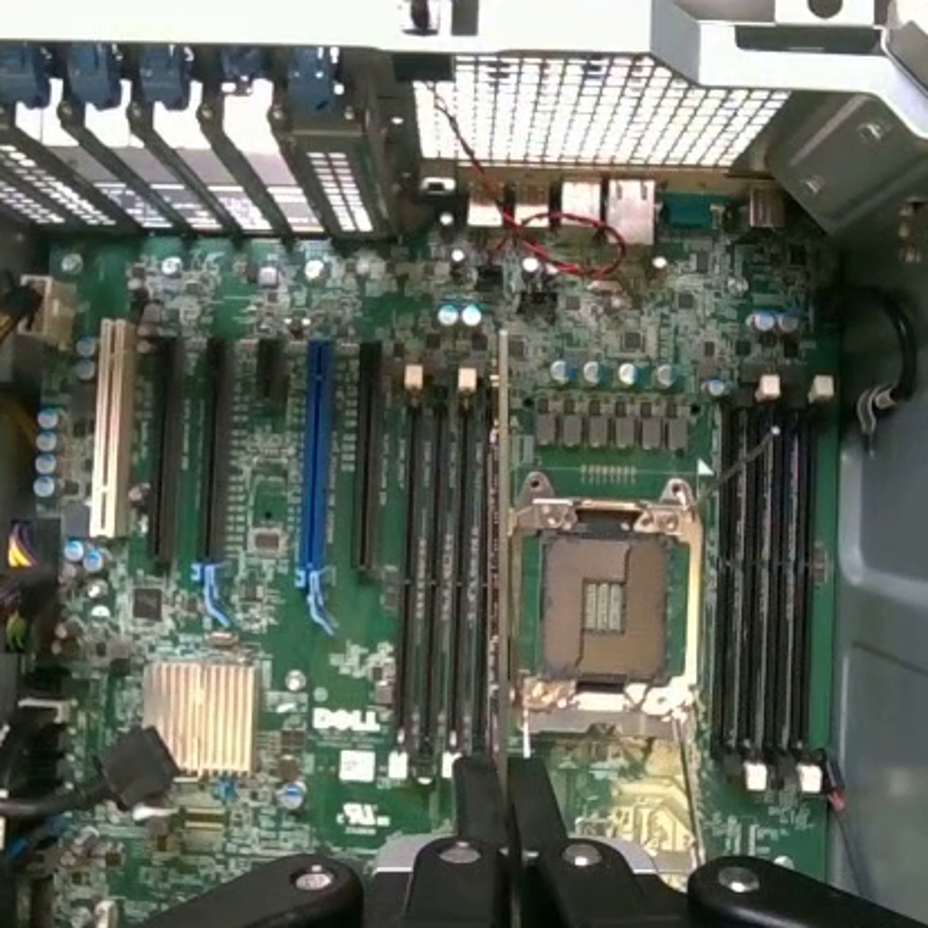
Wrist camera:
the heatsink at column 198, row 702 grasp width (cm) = 4.5
